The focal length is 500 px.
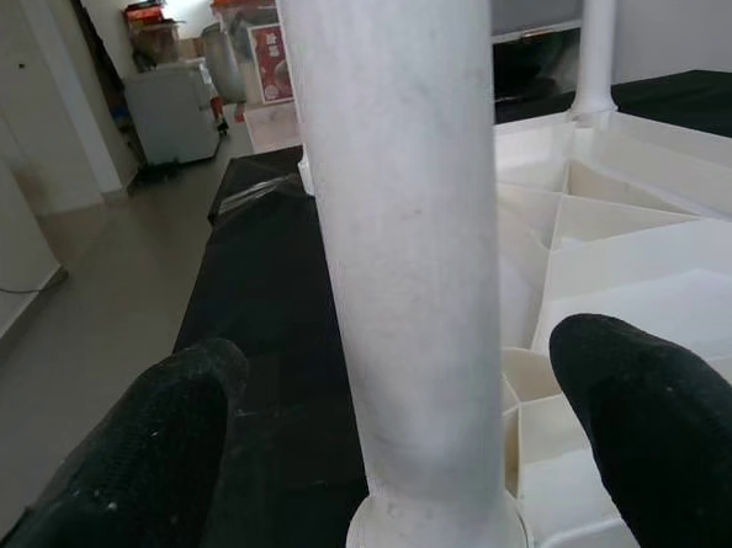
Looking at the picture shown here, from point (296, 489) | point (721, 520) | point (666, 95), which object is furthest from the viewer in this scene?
point (666, 95)

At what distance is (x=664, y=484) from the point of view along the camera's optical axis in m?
0.07

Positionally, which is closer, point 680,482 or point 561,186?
point 680,482

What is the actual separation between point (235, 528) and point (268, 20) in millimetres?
1244

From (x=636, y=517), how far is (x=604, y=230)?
0.28 m

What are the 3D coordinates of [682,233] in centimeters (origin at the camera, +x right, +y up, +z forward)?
(17.1, 2.2, 26.9)

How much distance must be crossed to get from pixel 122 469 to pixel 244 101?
4.588ft

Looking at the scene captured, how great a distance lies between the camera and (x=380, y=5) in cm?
7.6

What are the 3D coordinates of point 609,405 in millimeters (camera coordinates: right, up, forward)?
(39, -21, 80)

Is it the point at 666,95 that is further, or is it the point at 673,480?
the point at 666,95

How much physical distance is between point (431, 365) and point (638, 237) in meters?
0.23

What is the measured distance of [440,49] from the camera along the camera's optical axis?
0.262ft

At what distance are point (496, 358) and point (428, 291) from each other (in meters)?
0.03

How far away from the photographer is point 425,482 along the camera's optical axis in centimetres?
11.7

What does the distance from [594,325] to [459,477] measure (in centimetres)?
4.9

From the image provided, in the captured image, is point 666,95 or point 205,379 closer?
point 205,379

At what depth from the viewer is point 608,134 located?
488mm

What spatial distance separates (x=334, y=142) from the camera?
0.09 meters

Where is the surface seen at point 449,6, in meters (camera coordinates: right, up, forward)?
(0.013, 0.041, 0.078)

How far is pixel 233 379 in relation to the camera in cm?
9.4

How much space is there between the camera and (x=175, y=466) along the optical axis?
69 millimetres

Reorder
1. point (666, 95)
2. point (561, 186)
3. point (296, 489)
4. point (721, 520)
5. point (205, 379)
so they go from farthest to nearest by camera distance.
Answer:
point (666, 95), point (561, 186), point (296, 489), point (205, 379), point (721, 520)

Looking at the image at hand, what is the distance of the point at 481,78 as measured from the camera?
0.09 metres
